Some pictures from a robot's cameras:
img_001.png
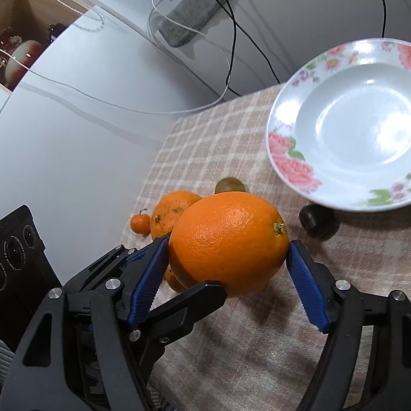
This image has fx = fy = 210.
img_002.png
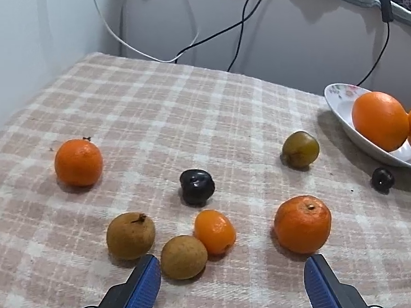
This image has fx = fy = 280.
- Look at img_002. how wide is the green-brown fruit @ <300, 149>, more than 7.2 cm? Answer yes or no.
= No
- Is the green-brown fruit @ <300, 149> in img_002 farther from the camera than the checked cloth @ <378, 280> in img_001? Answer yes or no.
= Yes
